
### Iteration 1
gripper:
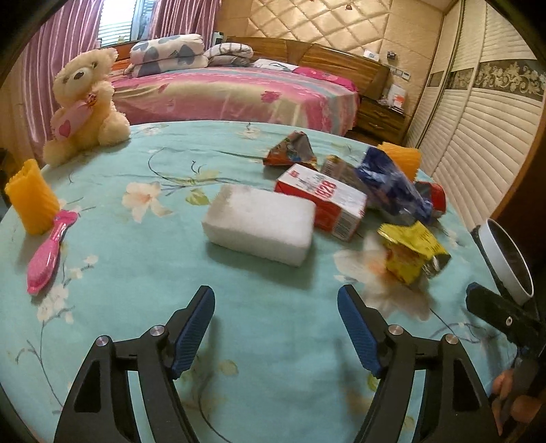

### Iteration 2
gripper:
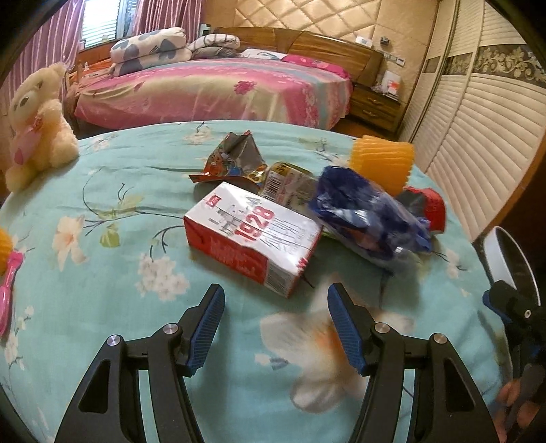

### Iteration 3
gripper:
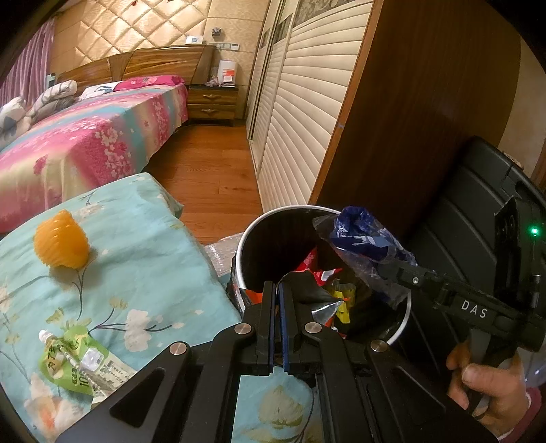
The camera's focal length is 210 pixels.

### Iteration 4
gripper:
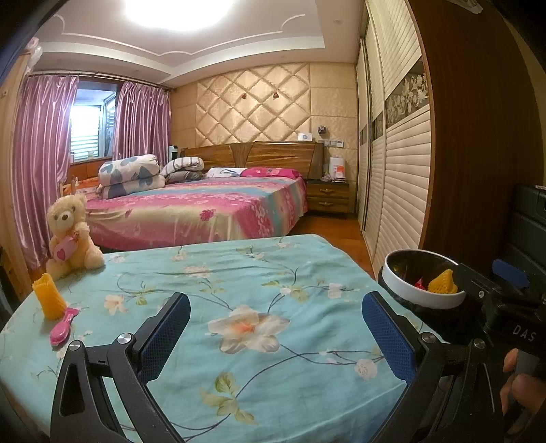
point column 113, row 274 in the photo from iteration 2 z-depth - 0.128 metres.
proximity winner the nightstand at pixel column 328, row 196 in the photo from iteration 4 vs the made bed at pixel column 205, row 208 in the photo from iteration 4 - The made bed.
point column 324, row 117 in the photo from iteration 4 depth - 2.350 metres.
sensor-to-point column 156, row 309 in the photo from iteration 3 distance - 0.163 metres.
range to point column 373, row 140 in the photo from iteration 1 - 1.918 metres.
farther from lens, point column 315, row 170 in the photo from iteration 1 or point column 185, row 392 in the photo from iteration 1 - Point column 315, row 170 in the photo from iteration 1.
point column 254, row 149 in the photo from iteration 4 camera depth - 2.580 metres.
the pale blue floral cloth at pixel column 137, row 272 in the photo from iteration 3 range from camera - 0.183 metres.
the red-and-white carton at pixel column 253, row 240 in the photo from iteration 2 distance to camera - 0.134 metres.
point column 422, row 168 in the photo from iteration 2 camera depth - 1.049 metres.
